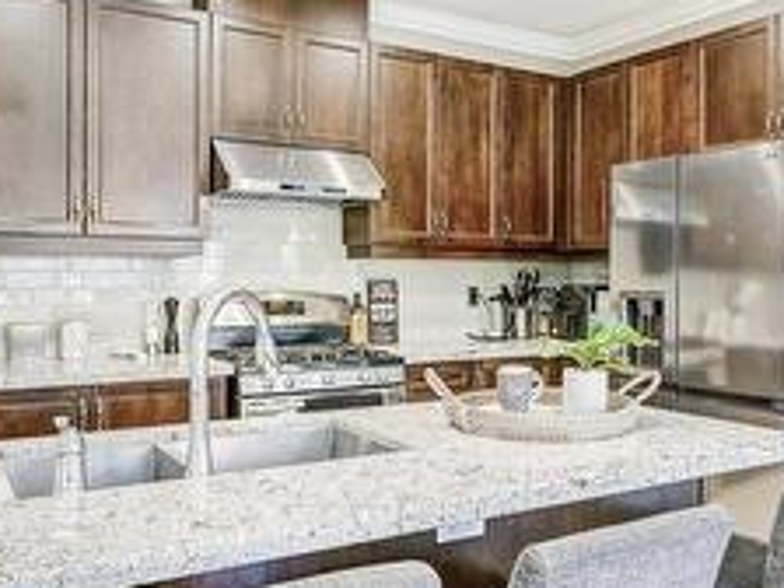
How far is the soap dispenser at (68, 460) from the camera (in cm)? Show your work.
Opposite edges: (69, 416), (69, 494)
True size ~ 14.2 cm
Apparent size = 494 - 416 = 78 px
Focal length ~ 880 px
Depth = focal length * true size / apparent size = 880 * 14.2 / 78 = 160.2 cm
